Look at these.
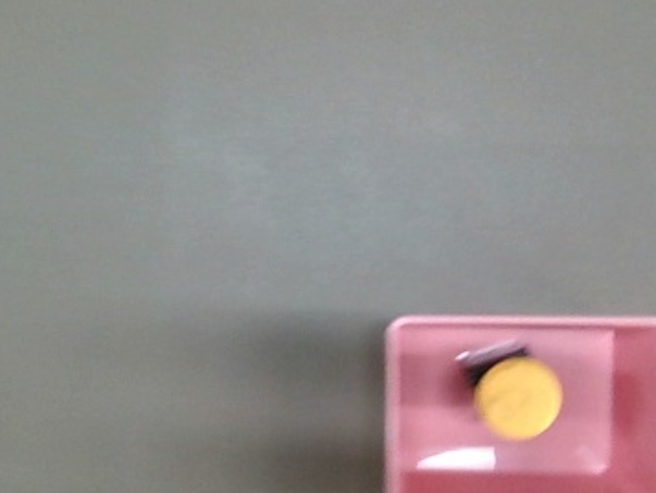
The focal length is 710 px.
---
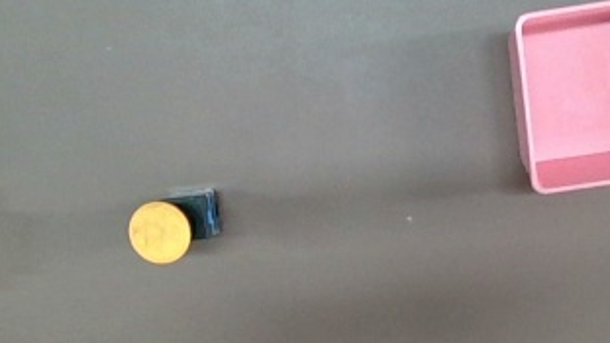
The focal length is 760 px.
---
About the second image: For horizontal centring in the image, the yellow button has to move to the right.
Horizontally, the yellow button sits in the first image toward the right.
